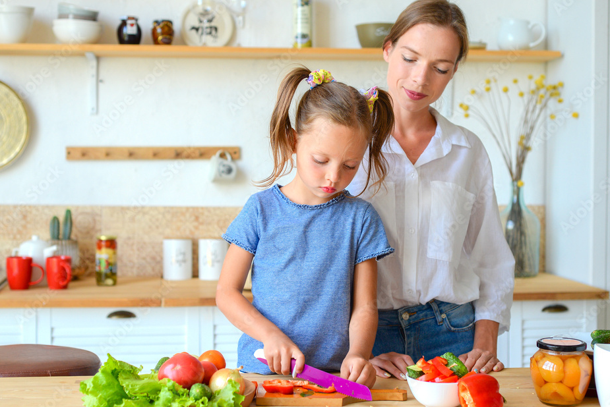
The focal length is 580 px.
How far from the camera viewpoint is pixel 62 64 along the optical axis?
2.49 m

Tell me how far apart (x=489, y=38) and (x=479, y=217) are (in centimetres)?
155

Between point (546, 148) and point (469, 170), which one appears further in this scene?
point (546, 148)

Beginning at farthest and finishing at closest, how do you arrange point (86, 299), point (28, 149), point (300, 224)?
point (28, 149) > point (86, 299) > point (300, 224)

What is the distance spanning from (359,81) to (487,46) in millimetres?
608

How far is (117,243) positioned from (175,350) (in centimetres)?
62

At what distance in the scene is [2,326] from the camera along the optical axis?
2.06 meters

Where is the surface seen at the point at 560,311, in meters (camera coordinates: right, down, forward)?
(0.97, 0.41, 2.22)

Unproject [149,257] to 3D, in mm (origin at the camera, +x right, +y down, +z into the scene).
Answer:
(-679, 235, 2544)

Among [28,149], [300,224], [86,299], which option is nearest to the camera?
[300,224]

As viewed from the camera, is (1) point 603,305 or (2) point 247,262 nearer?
(2) point 247,262

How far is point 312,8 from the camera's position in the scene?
2.55 meters

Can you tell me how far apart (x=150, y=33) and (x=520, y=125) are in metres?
1.68

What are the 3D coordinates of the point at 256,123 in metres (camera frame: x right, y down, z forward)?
(-0.21, -0.35, 2.58)

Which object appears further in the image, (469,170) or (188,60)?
(188,60)

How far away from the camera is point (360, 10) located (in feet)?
8.49

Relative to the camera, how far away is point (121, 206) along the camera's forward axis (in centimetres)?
253

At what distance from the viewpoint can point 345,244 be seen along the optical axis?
3.72ft

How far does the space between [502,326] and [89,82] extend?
1965 mm

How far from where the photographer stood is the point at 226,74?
2.56 meters

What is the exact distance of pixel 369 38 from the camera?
2433mm

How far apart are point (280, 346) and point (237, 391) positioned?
0.17m

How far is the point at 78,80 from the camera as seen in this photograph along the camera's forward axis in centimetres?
250
